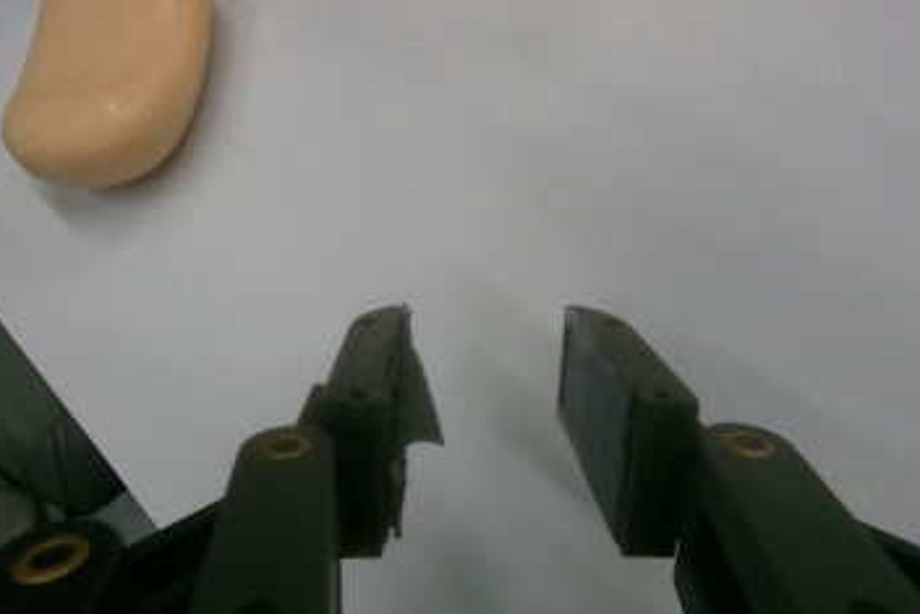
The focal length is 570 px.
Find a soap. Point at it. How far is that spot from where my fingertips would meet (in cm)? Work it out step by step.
Where the fingertips would meet: at (477, 346), depth ~ 11.2 cm
Soap: at (108, 87), depth ~ 15.7 cm
Forward = object depth - fingertip depth = 15.7 - 11.2 = 4.5 cm
Right of the fingertips ~ -9.9 cm
Down from the fingertips ~ -6.9 cm
Distance = sqrt(forward**2 + right**2 + down**2) = sqrt(4.5**2 + (-9.9)**2 + (-6.9)**2) = 12.9 cm
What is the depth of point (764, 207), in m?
0.147
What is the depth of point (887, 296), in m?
0.136
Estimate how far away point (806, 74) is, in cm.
15.6
